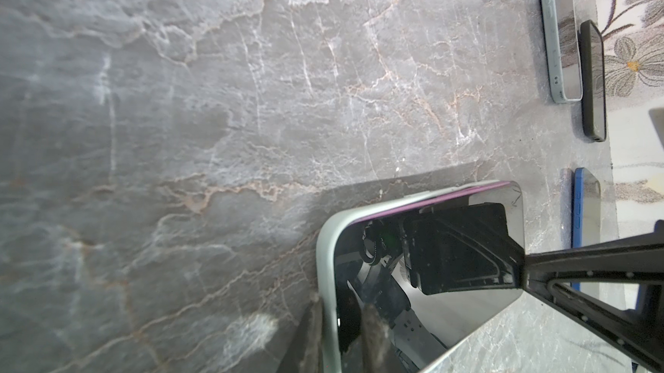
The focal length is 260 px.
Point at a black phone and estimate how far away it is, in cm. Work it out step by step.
Location: (591, 40)
Opposite edges: (590, 20), (595, 140)
Size in the image = sqrt((595 - 590)^2 + (140 - 20)^2) = 120 px
Actual size ≈ 15.4 cm
Distance = focal length * actual size / size in the image = 260 * 15.4 / 120 = 33.4 cm
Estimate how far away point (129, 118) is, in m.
0.070
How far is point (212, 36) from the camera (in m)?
0.084
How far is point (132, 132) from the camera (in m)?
0.071
